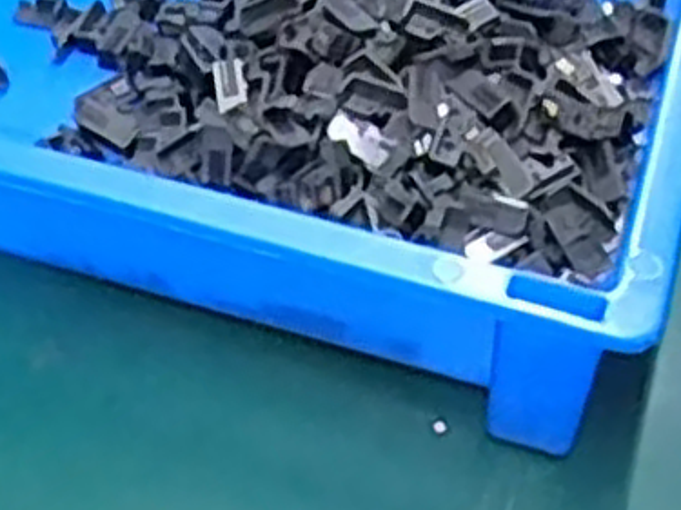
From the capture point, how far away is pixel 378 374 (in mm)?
377

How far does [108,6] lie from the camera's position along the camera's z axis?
1.485 feet

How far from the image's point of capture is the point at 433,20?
0.406m

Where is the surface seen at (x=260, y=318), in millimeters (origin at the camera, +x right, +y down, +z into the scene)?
(-24, 19, 373)

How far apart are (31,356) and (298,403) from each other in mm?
83

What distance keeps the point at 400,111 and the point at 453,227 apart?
41 millimetres

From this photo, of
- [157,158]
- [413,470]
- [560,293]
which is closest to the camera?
[560,293]

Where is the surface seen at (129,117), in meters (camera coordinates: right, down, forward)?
(-0.071, -0.047, 0.416)

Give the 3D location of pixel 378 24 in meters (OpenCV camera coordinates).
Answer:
(0.013, -0.076, 0.411)

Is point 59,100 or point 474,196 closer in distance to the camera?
point 474,196

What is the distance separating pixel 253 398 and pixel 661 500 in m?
0.117

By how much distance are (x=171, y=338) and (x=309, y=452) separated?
0.183ft

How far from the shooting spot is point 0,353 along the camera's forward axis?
0.377m

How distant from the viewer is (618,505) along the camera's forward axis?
355mm

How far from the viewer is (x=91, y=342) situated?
37.9 cm

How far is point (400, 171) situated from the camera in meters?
0.377

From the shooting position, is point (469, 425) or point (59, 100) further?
point (59, 100)

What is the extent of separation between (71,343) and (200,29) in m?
0.127

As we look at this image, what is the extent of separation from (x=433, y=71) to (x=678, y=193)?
9.6 cm

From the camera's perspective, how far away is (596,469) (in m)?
0.361

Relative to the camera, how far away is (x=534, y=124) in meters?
0.391

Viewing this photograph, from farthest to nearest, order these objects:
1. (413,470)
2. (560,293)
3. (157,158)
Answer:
(157,158) → (413,470) → (560,293)

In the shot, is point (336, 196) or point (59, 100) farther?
point (59, 100)
